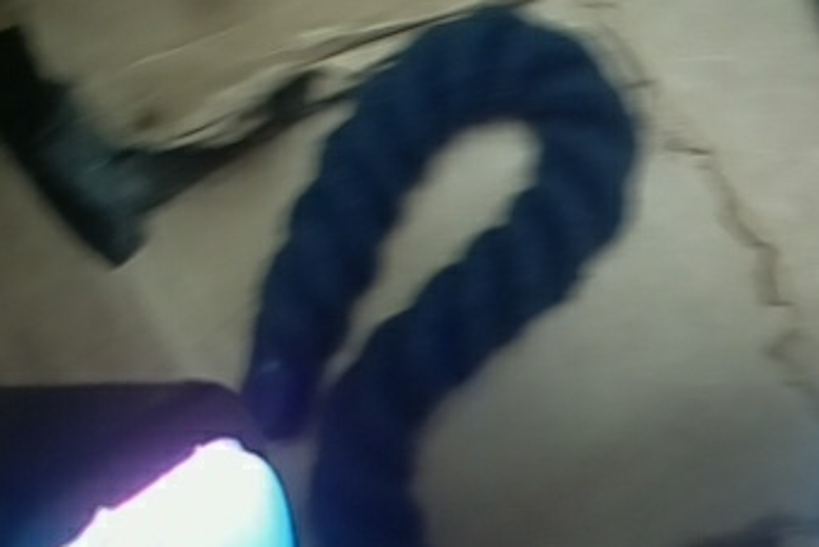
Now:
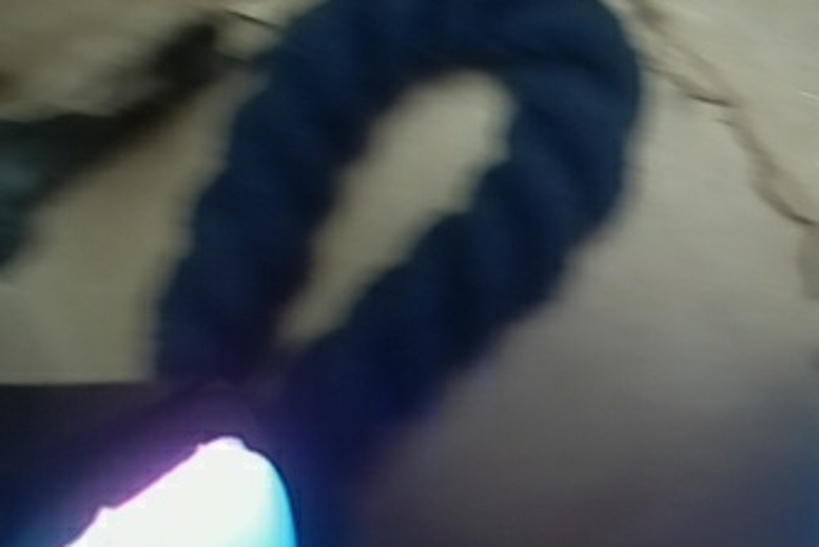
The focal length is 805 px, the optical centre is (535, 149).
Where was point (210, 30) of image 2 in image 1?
[307, 78]
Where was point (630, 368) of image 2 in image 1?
[625, 351]
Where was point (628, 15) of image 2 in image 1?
[630, 84]
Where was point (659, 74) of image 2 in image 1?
[652, 129]
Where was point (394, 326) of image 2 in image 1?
[452, 314]
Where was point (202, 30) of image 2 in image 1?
[302, 78]
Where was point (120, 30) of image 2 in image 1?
[240, 79]
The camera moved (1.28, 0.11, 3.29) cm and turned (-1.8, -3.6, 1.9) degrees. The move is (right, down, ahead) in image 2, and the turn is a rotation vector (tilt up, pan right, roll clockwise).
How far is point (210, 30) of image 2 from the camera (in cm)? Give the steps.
Match in image 1: (307, 78)
Lens distortion: small
With the camera's turn undone = (307, 78) rotated by (1.8, 3.6, -1.9) degrees = (358, 60)
Disparity in x = 358 − 210 = 148 px
Pixels from centre = 358 − 535 = -177 px
Depth = (focal length × move right − pixels from centre × move ahead) / disparity = (805 × 1.28 − (-177) × 3.29) / 148 = (1030.4 − (-582.33)) / 148 = 1612.73 / 148 = 10.9 cm
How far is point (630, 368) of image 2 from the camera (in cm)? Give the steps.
Match in image 1: (625, 351)
Lens distortion: small
With the camera's turn undone = (625, 351) rotated by (1.8, 3.6, -1.9) degrees = (682, 322)
Disparity in x = 682 − 630 = 52 px
Pixels from centre = 682 − 535 = 147 px
Depth = (focal length × move right − pixels from centre × move ahead) / disparity = (805 × 1.28 − 147 × 3.29) / 52 = (1030.4 − 483.63) / 52 = 546.77 / 52 = 10.5 cm
